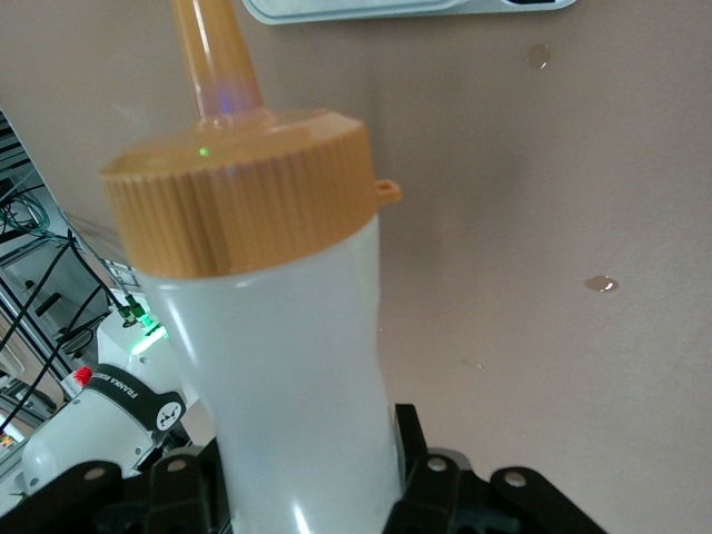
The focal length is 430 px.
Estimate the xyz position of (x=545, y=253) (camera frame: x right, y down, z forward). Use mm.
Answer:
(138, -12, 317)

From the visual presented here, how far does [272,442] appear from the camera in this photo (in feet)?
0.29

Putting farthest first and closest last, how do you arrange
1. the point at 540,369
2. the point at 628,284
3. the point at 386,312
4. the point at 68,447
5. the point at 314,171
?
the point at 68,447
the point at 386,312
the point at 540,369
the point at 628,284
the point at 314,171

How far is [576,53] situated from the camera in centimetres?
23.9

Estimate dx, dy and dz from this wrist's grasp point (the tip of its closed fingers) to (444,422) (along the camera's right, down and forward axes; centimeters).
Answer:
(10.9, 11.7, 33.0)

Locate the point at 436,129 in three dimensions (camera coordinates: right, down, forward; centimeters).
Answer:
(5.5, -9.7, 30.1)

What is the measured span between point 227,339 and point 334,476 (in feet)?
0.14

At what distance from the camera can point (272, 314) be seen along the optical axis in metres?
0.07

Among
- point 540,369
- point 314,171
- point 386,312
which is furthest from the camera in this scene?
point 386,312

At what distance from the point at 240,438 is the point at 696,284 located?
1.032 feet

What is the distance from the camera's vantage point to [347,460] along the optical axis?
0.10 metres

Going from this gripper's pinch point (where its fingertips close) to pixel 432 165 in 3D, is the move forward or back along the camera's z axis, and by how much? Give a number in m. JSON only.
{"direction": "forward", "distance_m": 0.154}

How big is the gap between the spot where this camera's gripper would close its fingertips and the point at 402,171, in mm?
220

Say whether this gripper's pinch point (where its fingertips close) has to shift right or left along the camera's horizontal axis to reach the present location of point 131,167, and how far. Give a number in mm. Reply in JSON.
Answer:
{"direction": "left", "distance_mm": 25}

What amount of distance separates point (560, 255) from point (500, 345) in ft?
0.36

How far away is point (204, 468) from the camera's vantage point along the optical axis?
11.4 centimetres

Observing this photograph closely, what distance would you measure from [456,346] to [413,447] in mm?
301

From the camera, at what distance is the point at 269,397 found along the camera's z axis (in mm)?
84

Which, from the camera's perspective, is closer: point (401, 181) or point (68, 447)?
point (401, 181)

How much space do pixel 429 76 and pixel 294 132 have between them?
0.24 m

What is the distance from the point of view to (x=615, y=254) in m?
0.29

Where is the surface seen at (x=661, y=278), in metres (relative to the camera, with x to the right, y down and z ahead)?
(0.205, 0.007, 0.289)

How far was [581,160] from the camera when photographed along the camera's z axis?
0.27m

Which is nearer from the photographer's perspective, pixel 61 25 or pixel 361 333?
pixel 361 333

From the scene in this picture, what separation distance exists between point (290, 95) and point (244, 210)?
11.85 inches

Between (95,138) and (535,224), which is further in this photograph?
(95,138)

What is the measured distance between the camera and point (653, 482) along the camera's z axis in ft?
1.31
